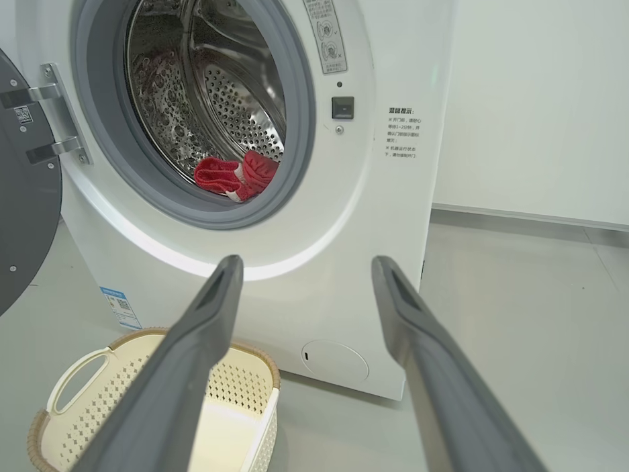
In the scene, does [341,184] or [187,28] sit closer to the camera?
[341,184]

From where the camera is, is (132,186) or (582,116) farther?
(582,116)

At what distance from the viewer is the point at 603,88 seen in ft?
2.204

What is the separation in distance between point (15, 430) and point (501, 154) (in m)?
1.107

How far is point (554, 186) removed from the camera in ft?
2.646

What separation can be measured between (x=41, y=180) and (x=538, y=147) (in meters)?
0.944

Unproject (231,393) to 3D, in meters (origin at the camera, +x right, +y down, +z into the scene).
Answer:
(-0.127, 0.242, 0.496)

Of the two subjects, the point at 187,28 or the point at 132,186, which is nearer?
the point at 132,186

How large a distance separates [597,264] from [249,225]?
2.732 feet

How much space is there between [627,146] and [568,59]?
23.3cm

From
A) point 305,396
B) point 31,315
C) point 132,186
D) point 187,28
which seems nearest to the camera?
point 132,186

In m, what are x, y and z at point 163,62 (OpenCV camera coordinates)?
(-0.287, -0.331, 0.601)

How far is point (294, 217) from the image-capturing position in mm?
389

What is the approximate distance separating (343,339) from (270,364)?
10.4 centimetres

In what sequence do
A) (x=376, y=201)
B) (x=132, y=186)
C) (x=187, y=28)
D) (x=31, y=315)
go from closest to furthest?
1. (x=376, y=201)
2. (x=132, y=186)
3. (x=187, y=28)
4. (x=31, y=315)

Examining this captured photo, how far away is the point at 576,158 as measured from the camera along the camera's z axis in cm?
76.0

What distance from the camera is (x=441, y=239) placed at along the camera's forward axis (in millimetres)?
904

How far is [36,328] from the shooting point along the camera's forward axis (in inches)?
26.63

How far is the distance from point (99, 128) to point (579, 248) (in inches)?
41.12

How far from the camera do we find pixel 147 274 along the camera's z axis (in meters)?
0.508

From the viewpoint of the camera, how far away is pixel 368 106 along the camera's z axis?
295 mm

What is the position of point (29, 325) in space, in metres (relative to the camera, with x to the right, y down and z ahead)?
(-0.639, 0.203, 0.684)

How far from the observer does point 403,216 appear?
32.9 centimetres
